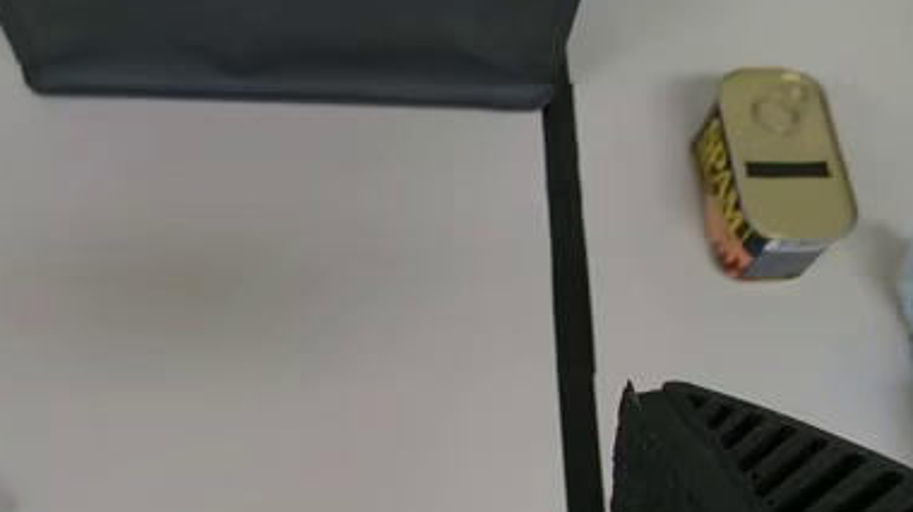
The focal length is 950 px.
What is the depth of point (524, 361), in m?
0.470
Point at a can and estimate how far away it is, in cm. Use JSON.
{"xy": [767, 147], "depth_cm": 46.5}
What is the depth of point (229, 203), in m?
0.505
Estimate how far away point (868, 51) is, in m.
0.554
